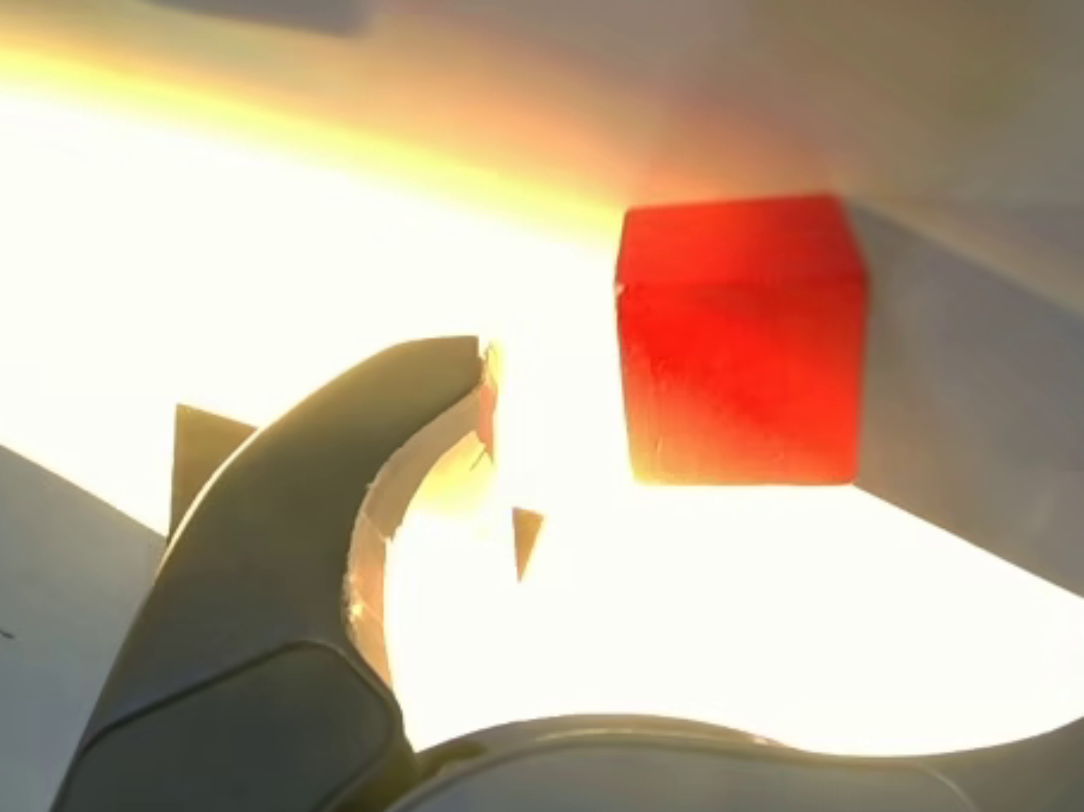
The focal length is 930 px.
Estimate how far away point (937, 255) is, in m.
0.176
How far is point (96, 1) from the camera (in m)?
0.180
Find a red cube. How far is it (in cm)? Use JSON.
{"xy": [739, 296], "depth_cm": 14.7}
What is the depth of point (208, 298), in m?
0.211
